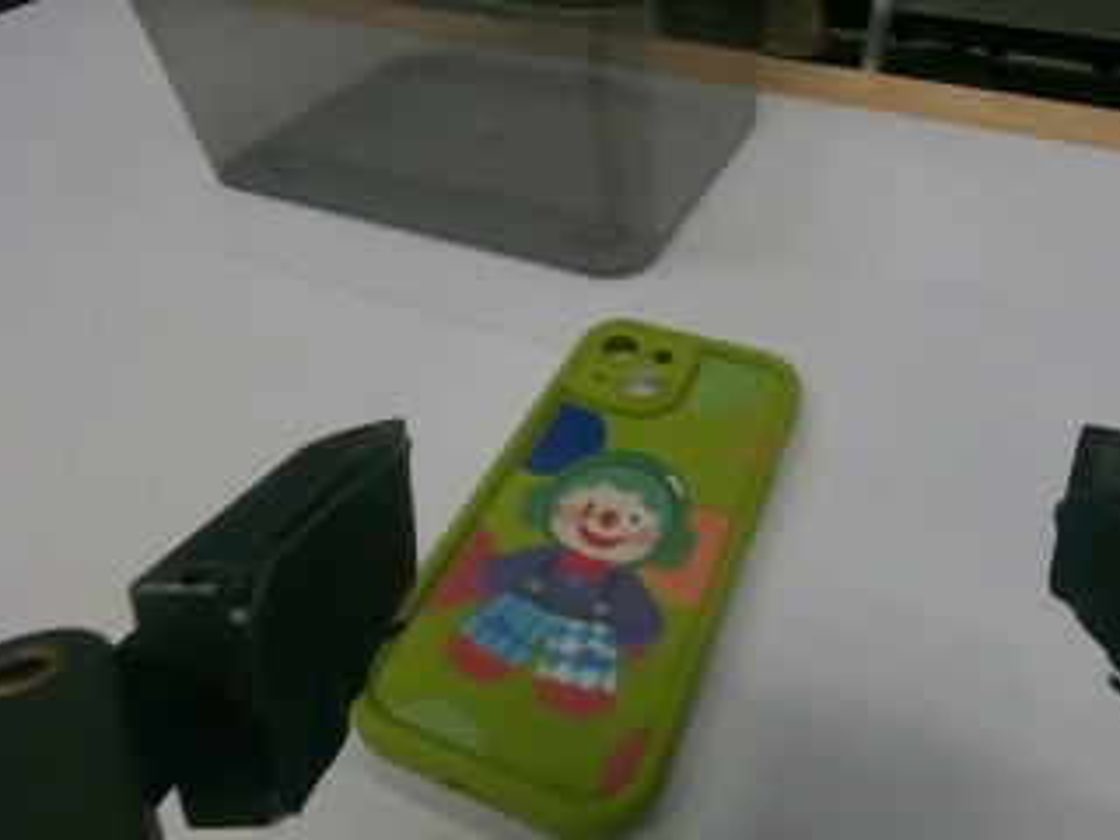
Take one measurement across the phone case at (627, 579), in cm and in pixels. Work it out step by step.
Physical size ≈ 7.5 cm
Edge pixels: (468, 508), (720, 621)
Apparent size = √((720 − 468)² + (621 − 508)²) = 276 px
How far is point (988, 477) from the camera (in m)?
0.227
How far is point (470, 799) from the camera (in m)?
0.167
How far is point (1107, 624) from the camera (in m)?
0.081
